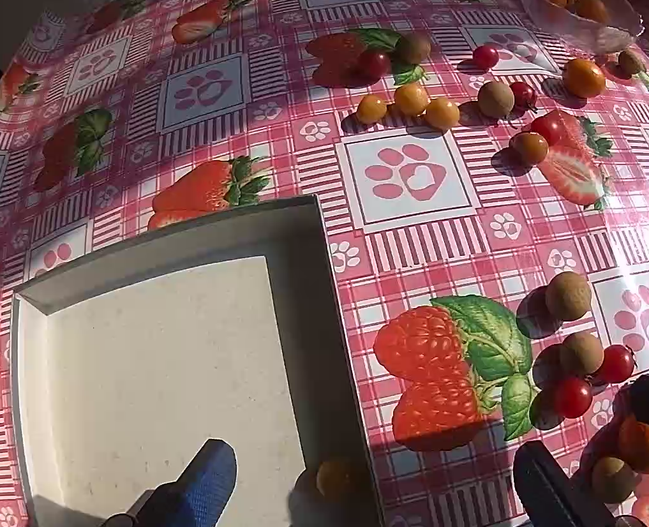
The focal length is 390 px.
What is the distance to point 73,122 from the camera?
305 mm

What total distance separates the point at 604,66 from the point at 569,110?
105 millimetres

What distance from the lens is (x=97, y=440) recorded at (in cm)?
19.5

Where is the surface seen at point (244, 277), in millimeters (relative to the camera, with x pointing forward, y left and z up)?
(222, 46, -7)

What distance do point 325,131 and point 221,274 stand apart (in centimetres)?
11.7

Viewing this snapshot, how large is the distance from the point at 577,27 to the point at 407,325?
0.30 meters

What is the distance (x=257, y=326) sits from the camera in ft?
0.69

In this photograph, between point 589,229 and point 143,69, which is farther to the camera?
point 143,69

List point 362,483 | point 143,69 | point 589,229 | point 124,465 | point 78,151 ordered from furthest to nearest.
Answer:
point 143,69, point 78,151, point 589,229, point 124,465, point 362,483

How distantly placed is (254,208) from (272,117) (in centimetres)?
10.2

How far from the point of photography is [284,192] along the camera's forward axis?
24.2cm

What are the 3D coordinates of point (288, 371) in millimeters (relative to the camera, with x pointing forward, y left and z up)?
(199, 19, -55)

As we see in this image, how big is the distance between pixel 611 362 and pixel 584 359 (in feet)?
0.08

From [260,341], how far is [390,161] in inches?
5.34

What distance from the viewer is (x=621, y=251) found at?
0.671 feet

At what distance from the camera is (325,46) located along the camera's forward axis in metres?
0.29

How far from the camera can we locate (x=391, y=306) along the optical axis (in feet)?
0.69

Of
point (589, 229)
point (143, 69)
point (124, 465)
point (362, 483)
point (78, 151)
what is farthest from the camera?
point (143, 69)

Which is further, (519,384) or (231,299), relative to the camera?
(231,299)

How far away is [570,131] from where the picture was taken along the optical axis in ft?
0.79

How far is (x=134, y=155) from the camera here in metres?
0.27

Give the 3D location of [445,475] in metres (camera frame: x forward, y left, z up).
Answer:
(0.173, -0.060, -0.107)

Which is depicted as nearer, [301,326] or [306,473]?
[306,473]
